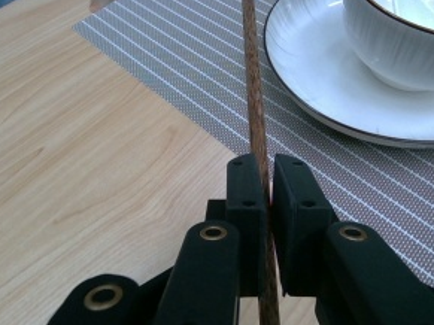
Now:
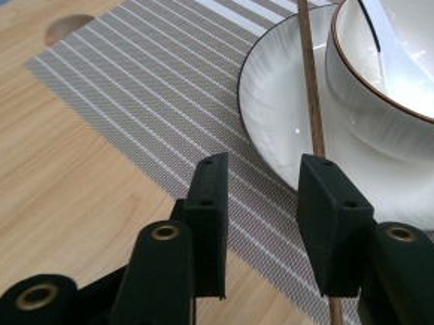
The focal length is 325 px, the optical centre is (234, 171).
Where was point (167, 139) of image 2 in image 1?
[200, 84]
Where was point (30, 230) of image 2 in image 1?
[82, 156]
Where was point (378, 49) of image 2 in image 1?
out of view
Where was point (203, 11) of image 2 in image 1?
out of view
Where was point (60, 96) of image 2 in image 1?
[104, 51]
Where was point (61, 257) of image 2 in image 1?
[109, 176]
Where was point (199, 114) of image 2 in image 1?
[227, 63]
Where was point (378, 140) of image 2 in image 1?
[390, 66]
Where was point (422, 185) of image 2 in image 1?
[433, 117]
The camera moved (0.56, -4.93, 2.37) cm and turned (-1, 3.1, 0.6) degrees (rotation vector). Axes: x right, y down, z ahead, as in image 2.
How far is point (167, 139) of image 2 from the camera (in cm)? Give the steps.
In image 1: (200, 84)
Lens distortion: small
Without the rotation = (200, 84) rotated by (1, -3.1, -0.6) degrees = (181, 78)
Shift in y = 78 - 139 = -61 px
Pixels from centre = 78 - 171 = -93 px
Depth = (focal length * move down - pixels from centre * move ahead) / shift = (325 * (-4.93) - (-93) * 2.37) / (-61) = (-1602.25 - (-220.41)) / (-61) = -1381.84 / (-61) = 22.7 cm
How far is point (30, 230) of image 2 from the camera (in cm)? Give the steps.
In image 1: (82, 156)
Lens distortion: small
Without the rotation = (82, 156) rotated by (1, -3.1, -0.6) degrees = (60, 152)
Shift in y = 152 - 230 = -78 px
Pixels from centre = 152 - 171 = -19 px
Depth = (focal length * move down - pixels from centre * move ahead) / shift = (325 * (-4.93) - (-19) * 2.37) / (-78) = (-1602.25 - (-45.03)) / (-78) = -1557.22 / (-78) = 20.0 cm
